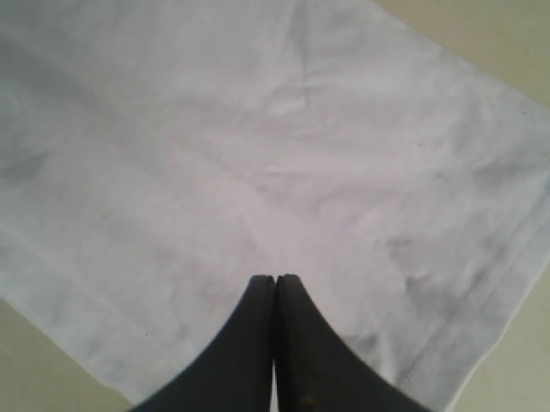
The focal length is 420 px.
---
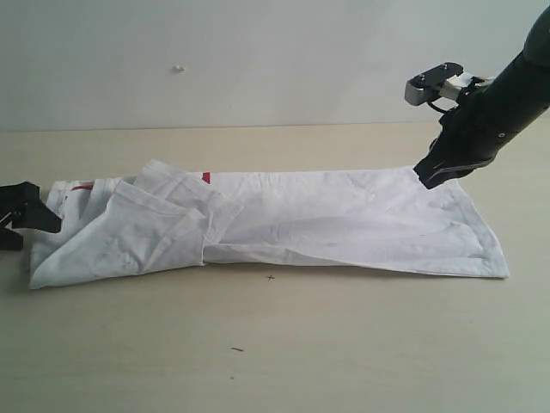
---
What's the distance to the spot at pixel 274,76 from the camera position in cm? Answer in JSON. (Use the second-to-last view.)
{"estimate_cm": 21.4}

